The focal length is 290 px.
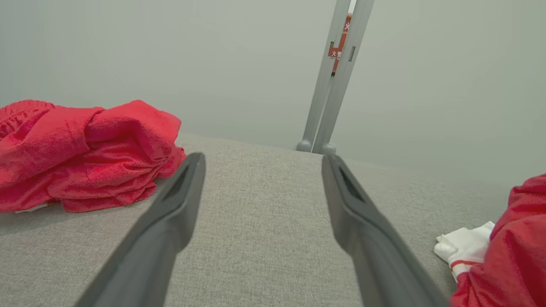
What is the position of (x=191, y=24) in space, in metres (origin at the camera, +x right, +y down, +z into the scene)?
(-0.187, -0.296, 0.649)

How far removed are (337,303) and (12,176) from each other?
10.95 inches

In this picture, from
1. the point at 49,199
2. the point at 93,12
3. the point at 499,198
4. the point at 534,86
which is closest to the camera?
the point at 49,199

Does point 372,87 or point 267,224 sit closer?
point 267,224

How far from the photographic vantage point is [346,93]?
74.7cm

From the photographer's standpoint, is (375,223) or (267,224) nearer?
(375,223)

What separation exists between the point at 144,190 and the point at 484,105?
0.850 metres

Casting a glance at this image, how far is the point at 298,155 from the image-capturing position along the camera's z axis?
0.458 meters

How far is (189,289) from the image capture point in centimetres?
22.0

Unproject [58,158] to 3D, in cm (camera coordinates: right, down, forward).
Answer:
(-17.9, 0.4, 22.9)

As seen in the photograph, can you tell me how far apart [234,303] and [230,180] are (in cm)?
15.5

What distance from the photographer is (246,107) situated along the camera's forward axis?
0.751 meters

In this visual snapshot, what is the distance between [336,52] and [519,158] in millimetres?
633

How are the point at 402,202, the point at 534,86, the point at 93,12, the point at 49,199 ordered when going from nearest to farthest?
the point at 49,199 → the point at 402,202 → the point at 93,12 → the point at 534,86

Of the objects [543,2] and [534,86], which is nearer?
[543,2]

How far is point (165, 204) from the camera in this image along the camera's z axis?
0.079m

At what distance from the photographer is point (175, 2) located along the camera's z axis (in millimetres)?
626

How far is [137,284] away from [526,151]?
1.082m

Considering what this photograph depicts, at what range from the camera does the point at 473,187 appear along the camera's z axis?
466mm

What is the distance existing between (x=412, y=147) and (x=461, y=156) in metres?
0.150

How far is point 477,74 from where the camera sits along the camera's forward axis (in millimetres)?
734

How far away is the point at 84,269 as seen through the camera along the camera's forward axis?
0.716 ft

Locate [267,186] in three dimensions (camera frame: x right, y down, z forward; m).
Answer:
(-0.007, 0.039, 0.352)
